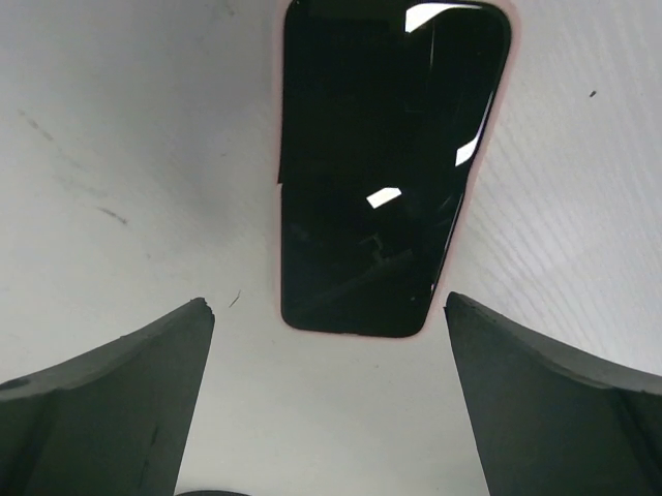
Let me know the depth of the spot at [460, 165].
15.1 centimeters
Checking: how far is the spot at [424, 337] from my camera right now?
22.0 centimeters
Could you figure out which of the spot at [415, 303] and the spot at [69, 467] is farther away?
the spot at [415, 303]
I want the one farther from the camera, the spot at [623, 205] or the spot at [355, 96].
the spot at [623, 205]
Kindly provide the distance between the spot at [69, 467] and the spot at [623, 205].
20.1 centimeters
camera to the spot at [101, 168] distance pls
16.1 centimeters
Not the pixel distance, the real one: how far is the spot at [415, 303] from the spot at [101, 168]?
14.9 centimeters
